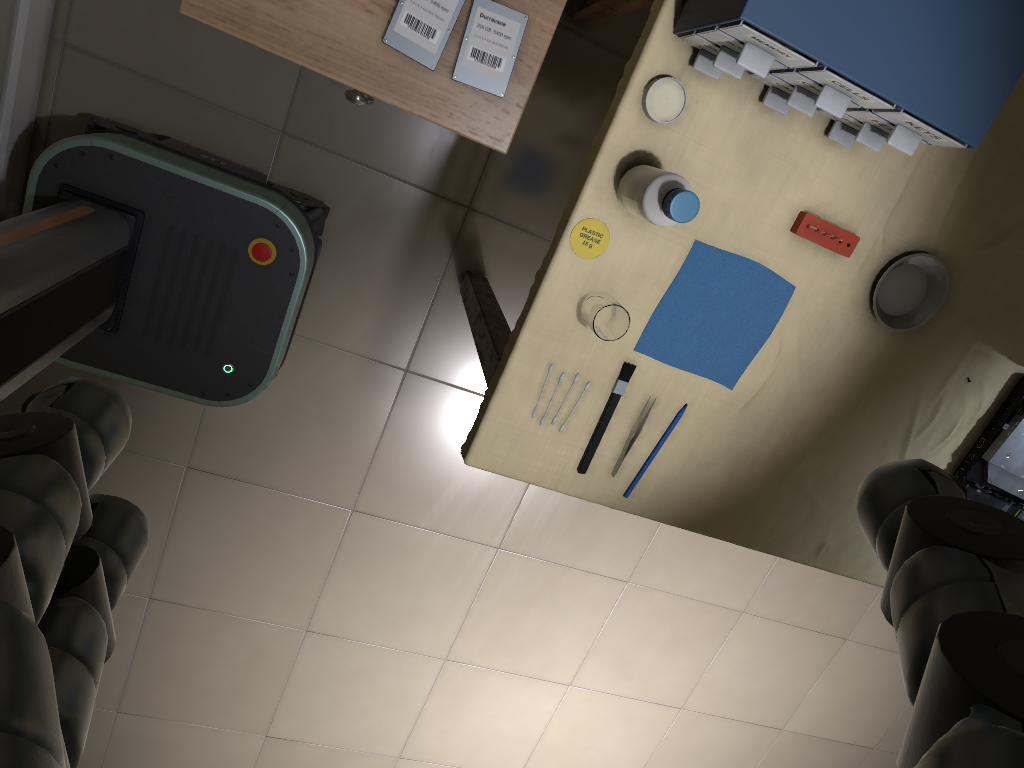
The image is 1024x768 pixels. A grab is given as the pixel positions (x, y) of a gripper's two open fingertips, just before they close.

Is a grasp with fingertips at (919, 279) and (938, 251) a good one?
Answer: Yes

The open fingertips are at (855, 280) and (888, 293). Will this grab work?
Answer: Yes

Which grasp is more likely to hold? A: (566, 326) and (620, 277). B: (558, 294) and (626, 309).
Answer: A

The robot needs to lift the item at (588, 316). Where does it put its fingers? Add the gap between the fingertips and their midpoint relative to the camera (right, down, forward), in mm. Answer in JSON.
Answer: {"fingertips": [[571, 322], [619, 285]], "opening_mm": 68, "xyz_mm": [94, -90, 770]}

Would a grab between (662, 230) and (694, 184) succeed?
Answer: Yes

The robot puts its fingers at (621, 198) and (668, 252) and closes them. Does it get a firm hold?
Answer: No

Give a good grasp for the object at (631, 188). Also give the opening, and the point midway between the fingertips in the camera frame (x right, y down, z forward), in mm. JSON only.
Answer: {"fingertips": [[648, 239], [684, 158]], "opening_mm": 81, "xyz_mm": [149, -178, 658]}

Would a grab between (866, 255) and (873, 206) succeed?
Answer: No

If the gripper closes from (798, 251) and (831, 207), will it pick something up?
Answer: Yes

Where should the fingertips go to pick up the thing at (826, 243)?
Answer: [[813, 252], [834, 214]]

